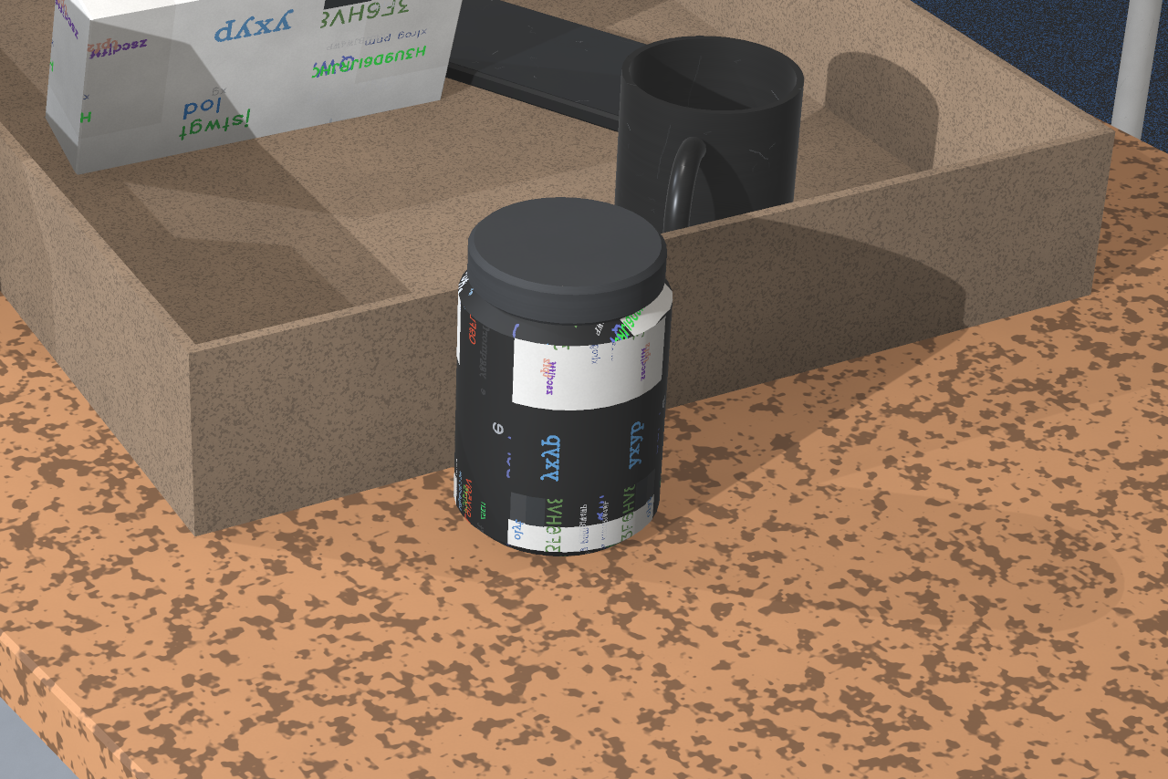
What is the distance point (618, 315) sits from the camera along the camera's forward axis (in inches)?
38.39

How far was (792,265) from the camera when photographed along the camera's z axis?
110.9cm

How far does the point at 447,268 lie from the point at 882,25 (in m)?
0.235

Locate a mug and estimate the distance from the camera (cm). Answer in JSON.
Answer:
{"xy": [705, 147], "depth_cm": 114.6}

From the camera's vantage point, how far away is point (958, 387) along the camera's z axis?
113.4cm

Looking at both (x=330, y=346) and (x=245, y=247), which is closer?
(x=330, y=346)

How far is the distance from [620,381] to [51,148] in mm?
389

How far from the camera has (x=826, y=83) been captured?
4.372 feet

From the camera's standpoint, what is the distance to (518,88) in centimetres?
132.6

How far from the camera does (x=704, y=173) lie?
45.39 inches

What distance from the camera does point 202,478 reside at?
1.014 meters

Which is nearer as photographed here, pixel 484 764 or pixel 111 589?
pixel 484 764

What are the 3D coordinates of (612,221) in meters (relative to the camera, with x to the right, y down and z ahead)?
(0.010, -0.058, 1.007)

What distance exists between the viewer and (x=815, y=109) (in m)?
1.336

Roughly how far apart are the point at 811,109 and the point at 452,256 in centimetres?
22.1

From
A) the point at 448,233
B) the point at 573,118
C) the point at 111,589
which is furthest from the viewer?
the point at 573,118

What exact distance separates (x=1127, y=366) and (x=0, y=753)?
1063mm

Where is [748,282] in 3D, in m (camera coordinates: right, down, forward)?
(0.062, -0.041, 1.101)
